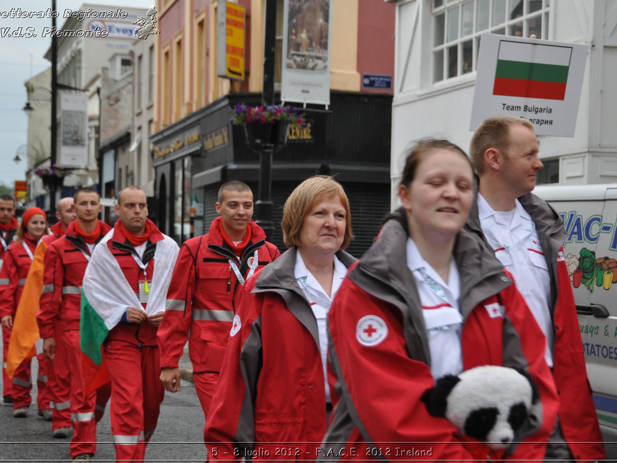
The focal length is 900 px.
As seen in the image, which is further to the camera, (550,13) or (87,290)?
(550,13)

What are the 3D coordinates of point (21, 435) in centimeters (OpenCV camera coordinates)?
(-262, 187, 828)

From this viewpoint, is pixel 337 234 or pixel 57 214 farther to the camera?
pixel 57 214

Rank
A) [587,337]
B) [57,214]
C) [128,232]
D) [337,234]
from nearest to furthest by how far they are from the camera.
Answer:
[337,234]
[587,337]
[128,232]
[57,214]

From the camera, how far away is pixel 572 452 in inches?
137

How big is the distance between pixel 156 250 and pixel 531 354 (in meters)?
4.52

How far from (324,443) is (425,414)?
0.45 m

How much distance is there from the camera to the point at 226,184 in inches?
246

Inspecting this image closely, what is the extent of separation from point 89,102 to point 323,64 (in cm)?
3538

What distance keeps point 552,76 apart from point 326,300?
4330 millimetres

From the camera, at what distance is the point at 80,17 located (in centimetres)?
686

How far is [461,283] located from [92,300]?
14.6ft

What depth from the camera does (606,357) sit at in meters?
5.61

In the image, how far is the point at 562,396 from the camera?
3.57 m

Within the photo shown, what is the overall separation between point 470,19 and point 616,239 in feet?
34.9

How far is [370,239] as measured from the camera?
22.0m

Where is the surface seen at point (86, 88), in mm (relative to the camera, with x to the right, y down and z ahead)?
(-11848, -7645, 48255)

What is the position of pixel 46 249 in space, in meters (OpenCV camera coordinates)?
(-2.58, 0.18, 8.90)

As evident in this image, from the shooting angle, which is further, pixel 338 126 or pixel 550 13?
pixel 338 126

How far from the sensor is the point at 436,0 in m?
16.5

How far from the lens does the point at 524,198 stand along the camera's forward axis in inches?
157

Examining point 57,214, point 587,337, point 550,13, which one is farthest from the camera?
point 550,13

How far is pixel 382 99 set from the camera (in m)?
22.9
